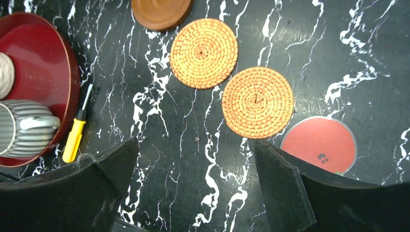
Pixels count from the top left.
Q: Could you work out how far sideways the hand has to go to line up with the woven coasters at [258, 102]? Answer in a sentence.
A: Measured left/right from the fingertips, the woven coasters at [258, 102] sit 8.1 centimetres right.
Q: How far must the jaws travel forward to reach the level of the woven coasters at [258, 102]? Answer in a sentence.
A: The axial distance from the jaws to the woven coasters at [258, 102] is 11.8 centimetres.
